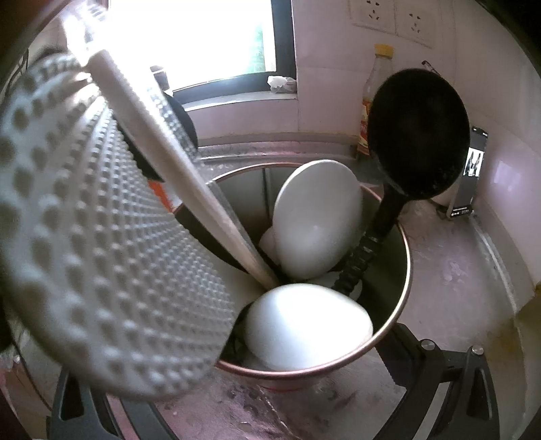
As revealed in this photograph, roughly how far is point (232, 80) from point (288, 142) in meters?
0.22

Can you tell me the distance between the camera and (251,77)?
1.242ft

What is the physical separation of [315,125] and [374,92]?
0.14 meters

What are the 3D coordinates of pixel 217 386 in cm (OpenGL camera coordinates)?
(-4.7, -12.6, -14.0)

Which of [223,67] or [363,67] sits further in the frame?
[223,67]

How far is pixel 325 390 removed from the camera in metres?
0.14

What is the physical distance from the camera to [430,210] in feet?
0.91

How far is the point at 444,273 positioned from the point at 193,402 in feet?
1.00

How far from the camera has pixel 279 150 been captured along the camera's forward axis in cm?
40.0

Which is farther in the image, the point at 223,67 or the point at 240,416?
the point at 223,67

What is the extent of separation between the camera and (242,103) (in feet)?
1.12

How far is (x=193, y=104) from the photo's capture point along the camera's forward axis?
15.44 inches

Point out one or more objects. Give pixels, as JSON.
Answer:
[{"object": "holder", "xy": [402, 271]}]

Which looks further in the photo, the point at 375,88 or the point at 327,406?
the point at 375,88

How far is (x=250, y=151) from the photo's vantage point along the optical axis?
405mm

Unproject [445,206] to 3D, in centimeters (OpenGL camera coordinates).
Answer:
(30.3, 5.3, -27.4)

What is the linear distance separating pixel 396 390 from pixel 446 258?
18.7 cm

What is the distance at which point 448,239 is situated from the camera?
23.2 centimetres
